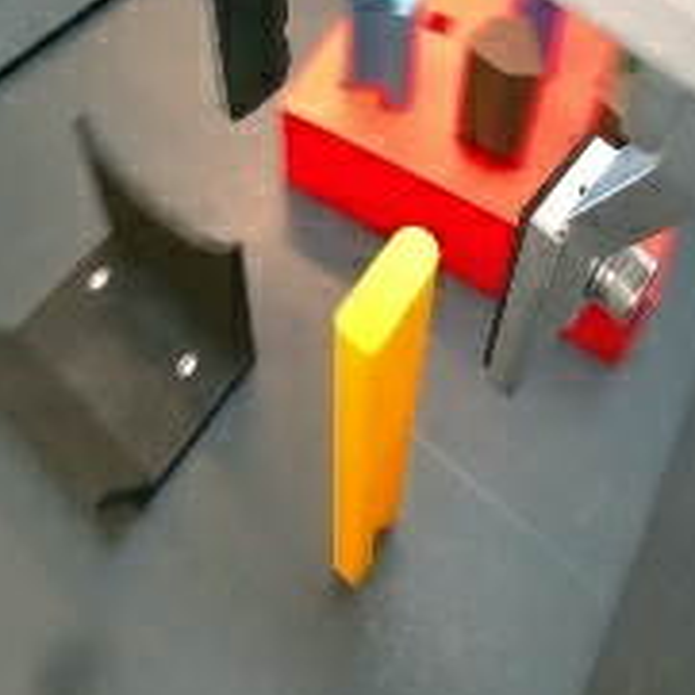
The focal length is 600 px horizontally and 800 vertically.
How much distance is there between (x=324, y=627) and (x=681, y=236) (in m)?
0.30

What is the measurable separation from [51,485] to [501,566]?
23.2 cm

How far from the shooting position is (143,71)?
1.509ft

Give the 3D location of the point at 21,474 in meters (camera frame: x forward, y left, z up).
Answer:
(0.314, 0.172, -0.050)

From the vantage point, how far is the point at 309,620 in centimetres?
28.5

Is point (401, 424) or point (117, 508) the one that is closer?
point (401, 424)

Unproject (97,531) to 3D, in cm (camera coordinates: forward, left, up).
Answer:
(30.1, 12.6, -6.9)

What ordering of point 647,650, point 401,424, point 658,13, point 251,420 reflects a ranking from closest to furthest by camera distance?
1. point 658,13
2. point 401,424
3. point 647,650
4. point 251,420

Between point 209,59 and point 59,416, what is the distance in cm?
26.1

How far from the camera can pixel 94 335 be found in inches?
13.50

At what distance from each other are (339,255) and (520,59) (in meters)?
0.14

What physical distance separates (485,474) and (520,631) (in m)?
0.06

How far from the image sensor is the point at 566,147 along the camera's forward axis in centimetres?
35.4

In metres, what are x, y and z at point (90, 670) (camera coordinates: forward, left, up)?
(0.274, 0.117, -0.110)

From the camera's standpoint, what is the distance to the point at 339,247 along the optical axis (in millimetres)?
385

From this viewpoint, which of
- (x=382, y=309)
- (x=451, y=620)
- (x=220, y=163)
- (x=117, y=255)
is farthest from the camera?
(x=220, y=163)

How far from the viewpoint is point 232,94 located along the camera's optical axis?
0.15 m

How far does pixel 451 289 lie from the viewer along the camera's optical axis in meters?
0.37

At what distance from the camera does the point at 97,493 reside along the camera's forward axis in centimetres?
27.1

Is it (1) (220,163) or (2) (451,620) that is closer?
(2) (451,620)

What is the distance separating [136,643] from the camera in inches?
11.00

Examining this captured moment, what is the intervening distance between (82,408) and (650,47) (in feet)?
1.02

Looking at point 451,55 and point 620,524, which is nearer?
point 620,524
